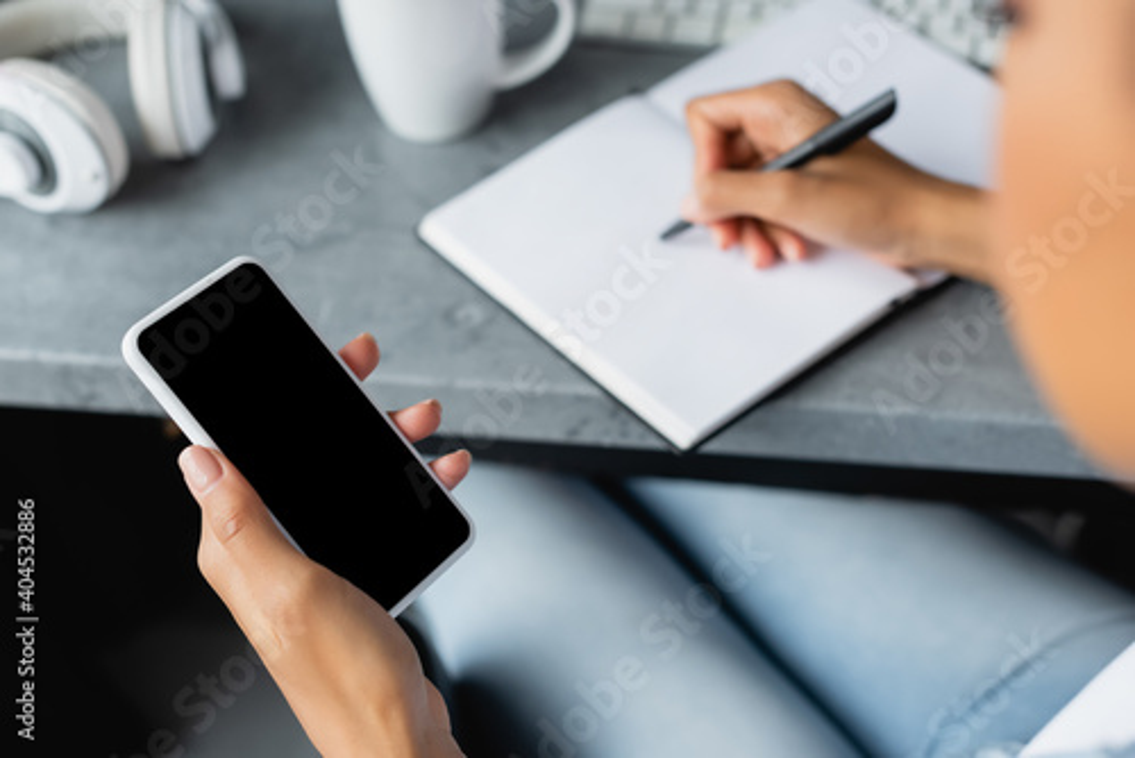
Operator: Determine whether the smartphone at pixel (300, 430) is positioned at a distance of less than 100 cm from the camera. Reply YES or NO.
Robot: YES
